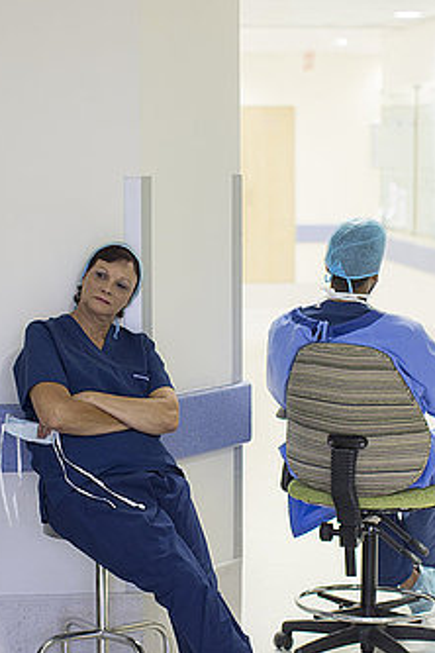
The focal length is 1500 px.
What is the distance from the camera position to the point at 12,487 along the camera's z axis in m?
4.24

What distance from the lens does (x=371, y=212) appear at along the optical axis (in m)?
17.4

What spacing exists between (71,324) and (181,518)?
0.60m

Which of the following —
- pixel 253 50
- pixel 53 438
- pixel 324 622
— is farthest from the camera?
pixel 253 50

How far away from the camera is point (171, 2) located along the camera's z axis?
4.29m

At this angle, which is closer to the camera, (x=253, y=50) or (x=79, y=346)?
(x=79, y=346)

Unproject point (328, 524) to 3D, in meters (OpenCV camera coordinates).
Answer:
(0.34, 0.60, 4.51)

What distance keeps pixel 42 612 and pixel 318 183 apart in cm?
1373

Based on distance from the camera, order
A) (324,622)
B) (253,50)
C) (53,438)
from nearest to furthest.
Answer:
(53,438) → (324,622) → (253,50)

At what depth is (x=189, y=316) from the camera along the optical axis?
442 cm

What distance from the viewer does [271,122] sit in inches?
685

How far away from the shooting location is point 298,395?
429cm

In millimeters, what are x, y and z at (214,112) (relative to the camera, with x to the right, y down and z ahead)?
(-9, -630, 4474)

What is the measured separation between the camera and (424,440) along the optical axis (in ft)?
13.8

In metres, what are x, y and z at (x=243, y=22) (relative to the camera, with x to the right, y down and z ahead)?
(0.23, -2.60, 13.06)

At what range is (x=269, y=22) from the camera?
13.2m

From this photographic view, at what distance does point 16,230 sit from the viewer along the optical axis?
13.7 feet

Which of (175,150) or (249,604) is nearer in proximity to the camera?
(175,150)

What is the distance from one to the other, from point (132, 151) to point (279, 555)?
2120 millimetres

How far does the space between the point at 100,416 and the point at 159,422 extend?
16cm

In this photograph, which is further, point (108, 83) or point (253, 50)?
point (253, 50)

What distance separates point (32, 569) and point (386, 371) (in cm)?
116

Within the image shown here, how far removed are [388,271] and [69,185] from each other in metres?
11.1
